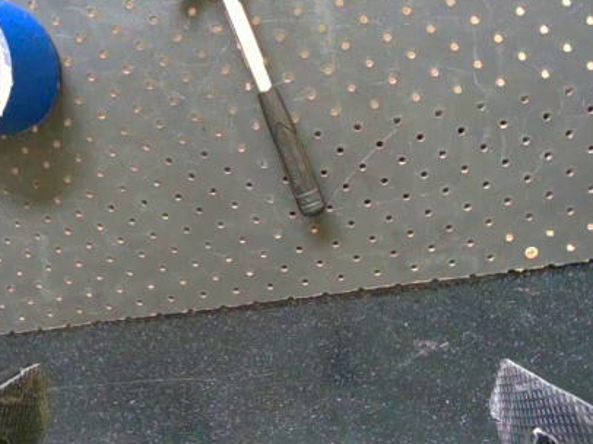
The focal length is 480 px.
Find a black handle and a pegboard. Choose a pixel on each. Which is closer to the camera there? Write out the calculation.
Black handle: at (307, 193), depth ~ 32.2 cm
Pegboard: at (509, 86), depth ~ 28.8 cm
Depths: 28.8 < 32.2
Answer: pegboard
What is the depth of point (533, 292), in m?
0.31
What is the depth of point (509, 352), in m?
0.28
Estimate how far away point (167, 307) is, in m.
0.37
